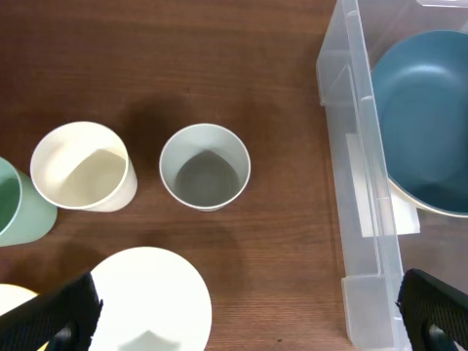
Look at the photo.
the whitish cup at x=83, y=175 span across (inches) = 3.2
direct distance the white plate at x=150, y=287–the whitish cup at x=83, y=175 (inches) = 5.3
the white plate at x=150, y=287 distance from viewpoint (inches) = 12.2
